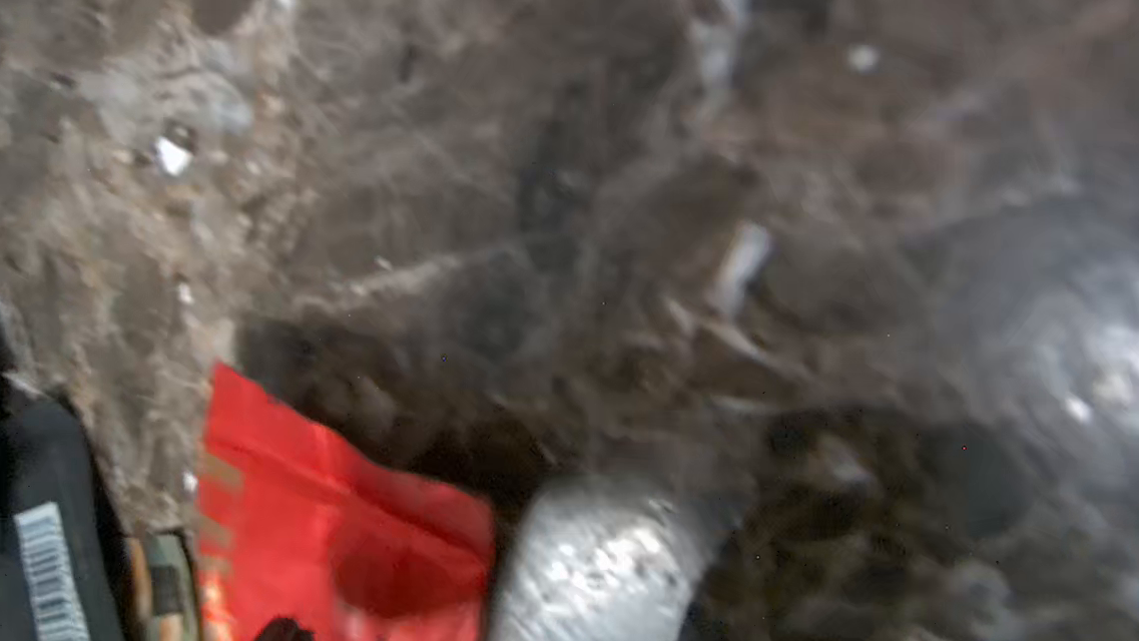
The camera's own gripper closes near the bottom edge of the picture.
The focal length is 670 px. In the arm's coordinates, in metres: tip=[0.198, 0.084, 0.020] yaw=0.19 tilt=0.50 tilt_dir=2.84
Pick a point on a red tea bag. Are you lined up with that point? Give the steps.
Red tea bag: pixel (350, 556)
Going straight down, the gripper lands at: (517, 582)
Offset right in the image ≈ -0.023 m
Offset up in the image ≈ 0.006 m
Image right, in the arm's axes = (cos(yaw), sin(yaw)) = (cos(0.19), sin(0.19)) = (0.982, 0.189)
Image up, in the arm's axes = (-sin(yaw), cos(yaw)) = (-0.189, 0.982)
Move = offset right · image right + offset up · image up = -0.023 · (0.982, 0.189) + 0.006 · (-0.189, 0.982) = (-0.024, 0.002) m
New position = tip + move = (0.198, 0.084) + (-0.024, 0.002) = (0.174, 0.086) m
Distance to move = √((-0.024)² + 0.002²) = 0.024 m
Lined up (within 0.02 m)? 0.024 ≥ 0.02, so no
